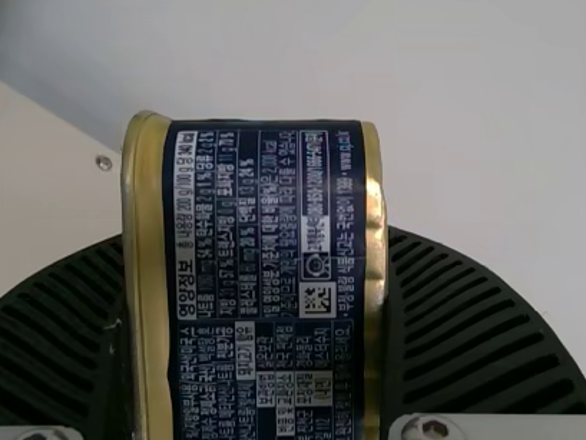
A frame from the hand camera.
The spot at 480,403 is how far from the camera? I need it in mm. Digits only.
80

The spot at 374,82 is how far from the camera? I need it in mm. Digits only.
441

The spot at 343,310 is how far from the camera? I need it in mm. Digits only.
104

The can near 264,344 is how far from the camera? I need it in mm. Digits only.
105

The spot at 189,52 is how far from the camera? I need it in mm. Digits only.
428

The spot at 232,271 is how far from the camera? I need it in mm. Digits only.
103

